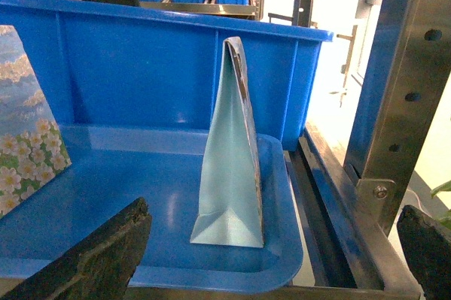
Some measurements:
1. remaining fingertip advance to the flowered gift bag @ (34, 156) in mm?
169
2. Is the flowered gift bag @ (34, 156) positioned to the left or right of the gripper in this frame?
left
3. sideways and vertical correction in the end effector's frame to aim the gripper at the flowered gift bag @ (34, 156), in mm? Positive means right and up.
[-224, -91]
